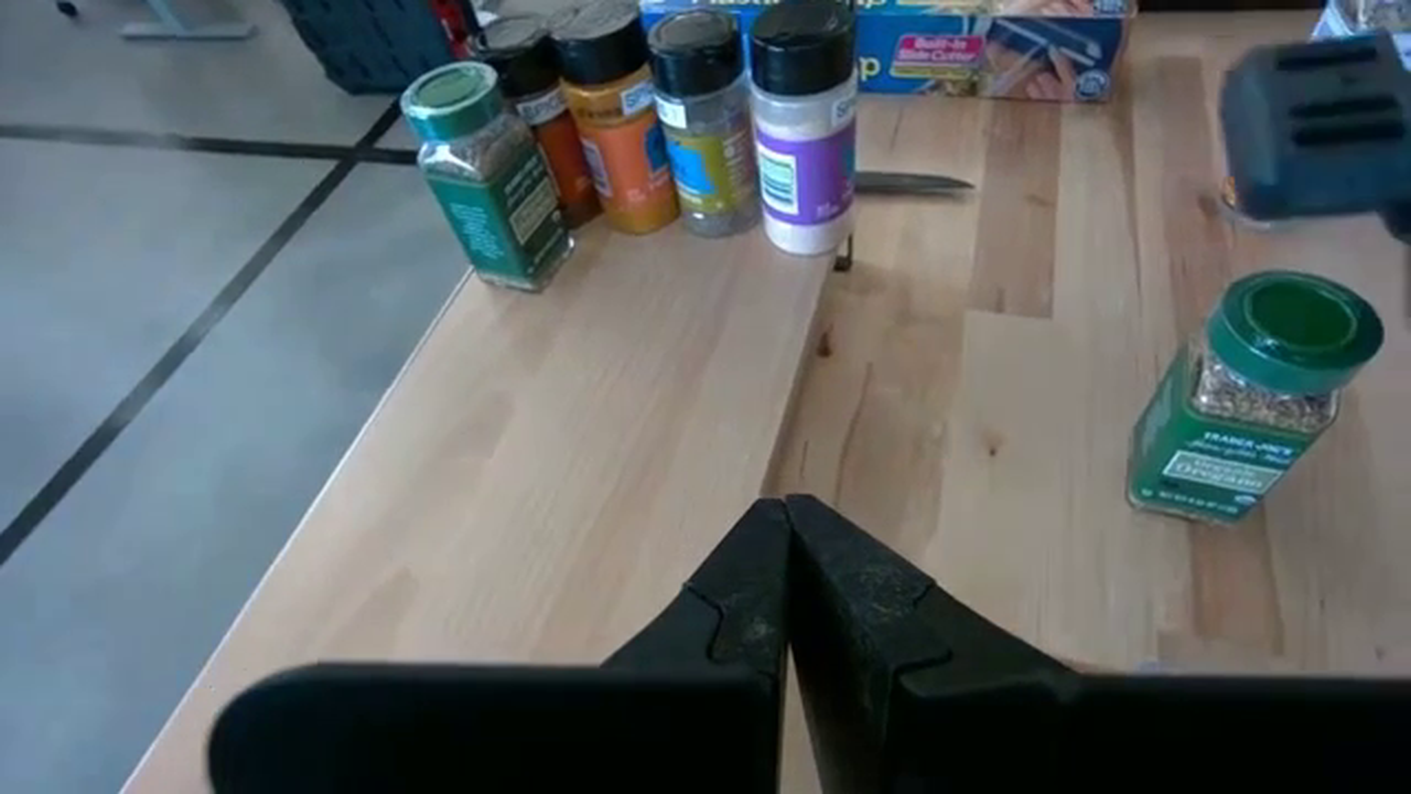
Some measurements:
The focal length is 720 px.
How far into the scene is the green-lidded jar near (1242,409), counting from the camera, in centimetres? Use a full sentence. Seen from the camera, the green-lidded jar near (1242,409) lies at a depth of 24.0 centimetres.
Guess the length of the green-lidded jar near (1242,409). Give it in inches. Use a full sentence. Lengthwise, the green-lidded jar near (1242,409) comes in at around 4.2 inches.
